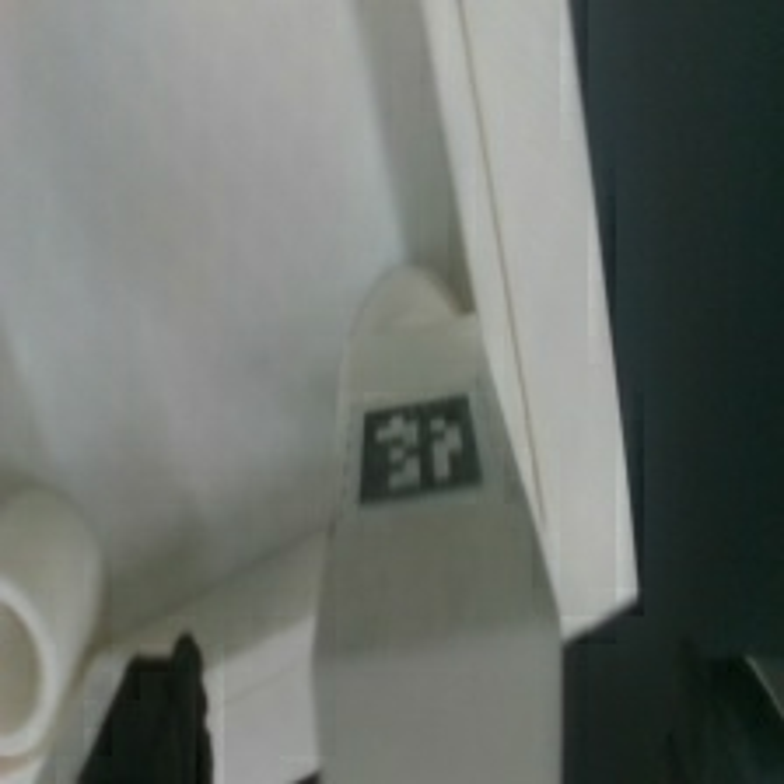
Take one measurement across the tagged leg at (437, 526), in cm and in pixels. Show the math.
Physical span ≈ 2.9 cm
Opposite edges: (334, 526), (533, 526)
Span in pixels = 533 - 334 = 199 px
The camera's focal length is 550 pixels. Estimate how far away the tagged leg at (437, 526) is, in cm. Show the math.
Depth = focal length · physical span / span in pixels = 550 · 2.9 / 199 = 8.0 cm
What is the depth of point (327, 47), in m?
0.139
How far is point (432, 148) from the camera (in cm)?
14.4
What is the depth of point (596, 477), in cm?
13.6
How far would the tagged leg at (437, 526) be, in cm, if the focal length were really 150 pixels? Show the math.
Depth = focal length · physical span / span in pixels = 150 · 2.9 / 199 = 2.2 cm
